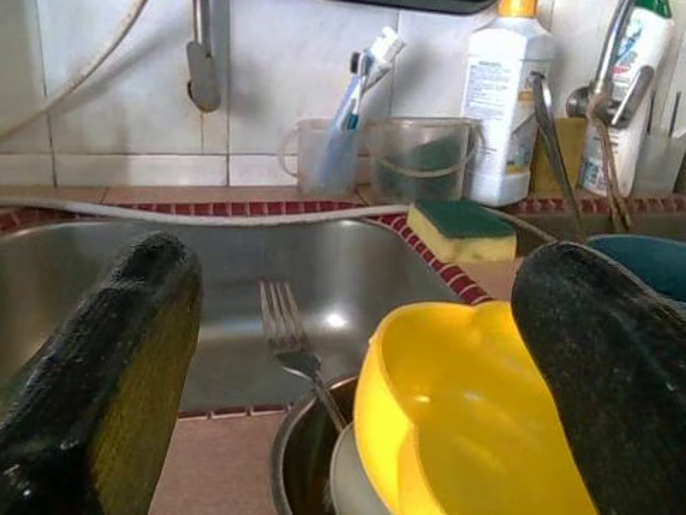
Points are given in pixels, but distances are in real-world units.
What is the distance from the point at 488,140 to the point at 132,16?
0.392 meters

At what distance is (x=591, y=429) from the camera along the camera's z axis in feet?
0.268

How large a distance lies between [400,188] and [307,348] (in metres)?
0.332

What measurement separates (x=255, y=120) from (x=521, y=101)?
294 mm

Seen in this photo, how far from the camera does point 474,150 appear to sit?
0.639m

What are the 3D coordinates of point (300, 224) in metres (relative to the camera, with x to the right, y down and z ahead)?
(-0.045, -0.036, 0.606)

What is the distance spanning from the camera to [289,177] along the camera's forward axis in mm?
680

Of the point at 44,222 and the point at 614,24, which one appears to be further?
the point at 614,24

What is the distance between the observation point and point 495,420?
0.860ft

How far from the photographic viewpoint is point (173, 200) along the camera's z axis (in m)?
0.611

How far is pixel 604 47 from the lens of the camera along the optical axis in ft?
2.271

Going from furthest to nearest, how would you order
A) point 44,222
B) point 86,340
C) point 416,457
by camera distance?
point 44,222
point 416,457
point 86,340

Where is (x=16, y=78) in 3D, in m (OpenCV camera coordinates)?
(-0.339, -0.186, 0.567)

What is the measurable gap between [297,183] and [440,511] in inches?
20.84

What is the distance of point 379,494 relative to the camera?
19.5 centimetres

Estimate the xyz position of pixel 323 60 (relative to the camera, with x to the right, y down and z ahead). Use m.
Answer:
(-0.023, -0.225, 0.638)

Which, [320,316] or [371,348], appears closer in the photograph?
[371,348]

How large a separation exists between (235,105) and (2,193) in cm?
26.6

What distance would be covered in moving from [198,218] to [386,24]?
307 millimetres

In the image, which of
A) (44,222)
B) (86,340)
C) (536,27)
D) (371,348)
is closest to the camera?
(86,340)

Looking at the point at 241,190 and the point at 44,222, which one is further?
the point at 241,190

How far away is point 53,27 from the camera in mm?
557

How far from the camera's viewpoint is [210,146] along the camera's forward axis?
2.118 feet
